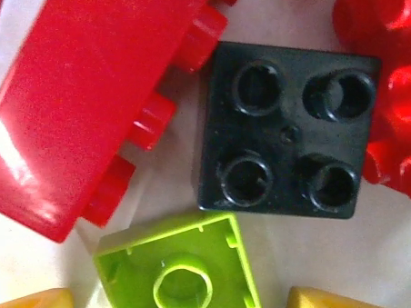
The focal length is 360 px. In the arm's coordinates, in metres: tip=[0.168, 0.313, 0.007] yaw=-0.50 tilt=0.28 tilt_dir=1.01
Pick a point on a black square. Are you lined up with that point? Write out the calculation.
Black square: pixel (281, 131)
Spot straight below the gripper: (181, 305)
Gap right in the picture ≈ 0.017 m
Gap up in the picture ≈ 0.046 m
Picture right, in the arm's axes = (cos(yaw), sin(yaw)) = (cos(-0.50), sin(-0.50)) = (0.878, -0.479)
Picture up, in the arm's axes = (-sin(yaw), cos(yaw)) = (0.479, 0.878)
Move = gap right * picture right + gap up * picture up = 0.017 * (0.878, -0.479) + 0.046 * (0.479, 0.878) = (0.037, 0.032) m
Goal = tip + move = (0.168, 0.313) + (0.037, 0.032) = (0.205, 0.345) m
Length of the move = sqrt(0.037^2 + 0.032^2) = 0.049 m
Lined up (within 0.02 m)? 0.049 >= 0.02, so no
